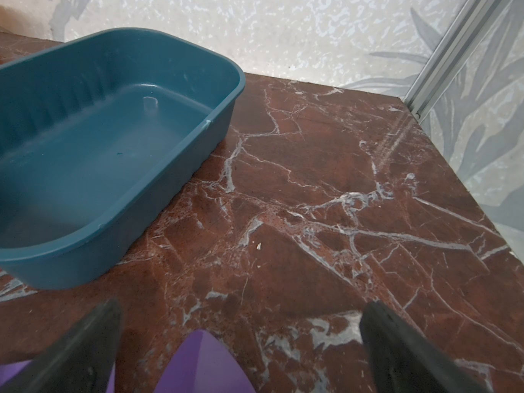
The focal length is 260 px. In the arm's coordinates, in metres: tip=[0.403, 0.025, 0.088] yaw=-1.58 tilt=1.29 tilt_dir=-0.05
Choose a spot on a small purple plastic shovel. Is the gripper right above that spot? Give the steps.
Small purple plastic shovel: at (202, 364)
Going straight down, the gripper lands at: (224, 363)
Offset right in the picture ≈ -0.012 m
Offset up in the picture ≈ -0.001 m
Picture right, in the arm's axes = (cos(yaw), sin(yaw)) = (cos(-1.58), sin(-1.58)) = (-0.009, -1.000)
Picture up, in the arm's axes = (-sin(yaw), cos(yaw)) = (1.000, -0.009)
Move = offset right × picture right + offset up × picture up = -0.012 × (-0.009, -1.000) + (-0.001) × (1.000, -0.009) = (-0.001, 0.012) m
New position = tip + move = (0.403, 0.025) + (-0.001, 0.012) = (0.402, 0.037) m
Distance to move = √((-0.001)² + 0.012²) = 0.012 m
Lined up (within 0.02 m)? 0.012 < 0.02, so yes
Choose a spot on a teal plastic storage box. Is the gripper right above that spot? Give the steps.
Teal plastic storage box: at (103, 257)
Going straight down, the gripper lands at: (224, 363)
Offset right in the picture ≈ -0.075 m
Offset up in the picture ≈ 0.041 m
Picture right, in the arm's axes = (cos(yaw), sin(yaw)) = (cos(-1.58), sin(-1.58)) = (-0.009, -1.000)
Picture up, in the arm's axes = (-sin(yaw), cos(yaw)) = (1.000, -0.009)
Move = offset right × picture right + offset up × picture up = -0.075 × (-0.009, -1.000) + 0.041 × (1.000, -0.009) = (0.042, 0.075) m
New position = tip + move = (0.403, 0.025) + (0.042, 0.075) = (0.445, 0.100) m
Distance to move = √(0.042² + 0.075²) = 0.086 m
Lined up (within 0.02 m)? 0.086 ≥ 0.02, so no
